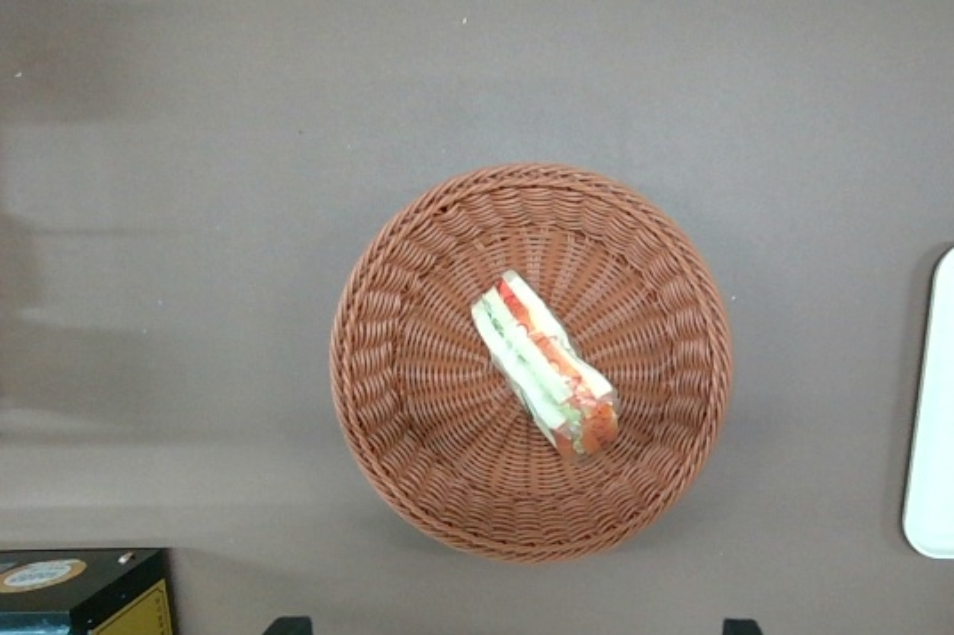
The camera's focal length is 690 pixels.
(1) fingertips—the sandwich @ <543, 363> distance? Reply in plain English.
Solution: Approximately 12.0 in.
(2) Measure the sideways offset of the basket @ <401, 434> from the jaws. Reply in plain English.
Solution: Roughly 4.8 in to the left.
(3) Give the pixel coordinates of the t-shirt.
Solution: The camera can't see the t-shirt from here.
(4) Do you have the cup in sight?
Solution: No.
